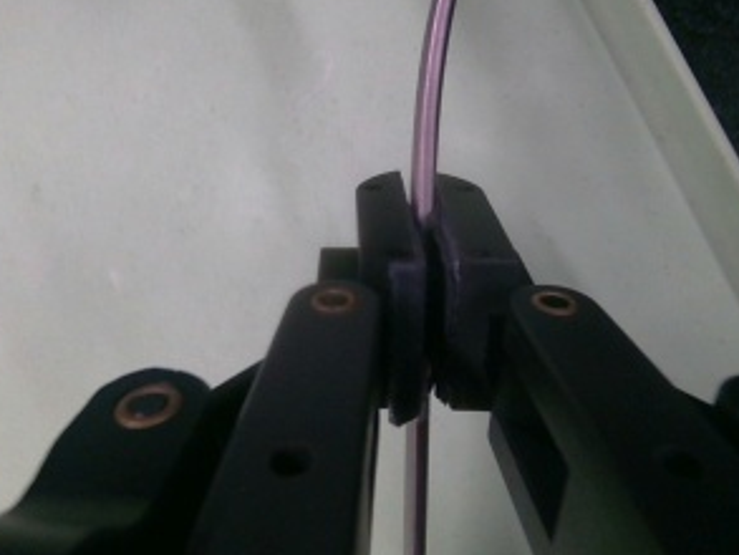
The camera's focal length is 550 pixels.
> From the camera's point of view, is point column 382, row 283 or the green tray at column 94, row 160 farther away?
green tray at column 94, row 160
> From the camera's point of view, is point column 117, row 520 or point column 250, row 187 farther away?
point column 250, row 187
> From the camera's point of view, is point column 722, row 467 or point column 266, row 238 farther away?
point column 266, row 238
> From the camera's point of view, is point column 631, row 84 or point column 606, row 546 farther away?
point column 631, row 84
